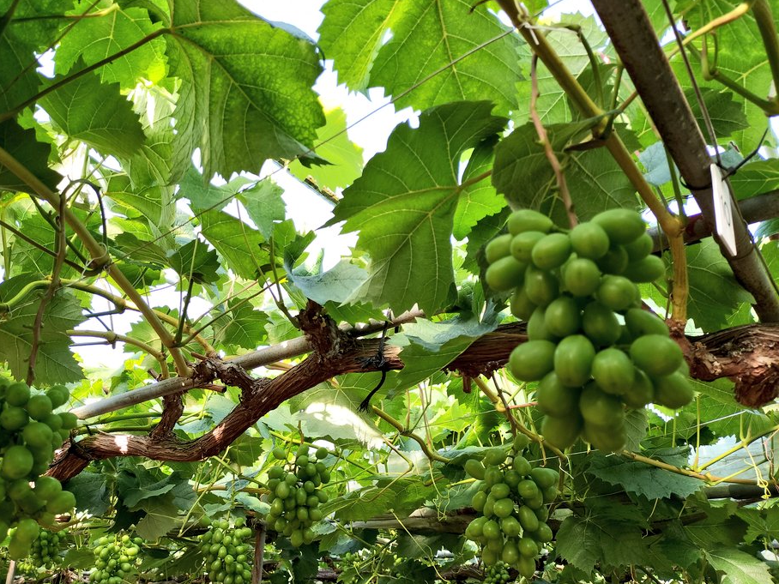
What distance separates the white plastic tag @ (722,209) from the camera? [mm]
630 millimetres

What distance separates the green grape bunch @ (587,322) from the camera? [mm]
489 millimetres

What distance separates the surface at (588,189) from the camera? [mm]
779 millimetres

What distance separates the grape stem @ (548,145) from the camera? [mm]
536 millimetres

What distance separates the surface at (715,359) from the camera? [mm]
757 millimetres

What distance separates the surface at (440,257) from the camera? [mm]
906 millimetres

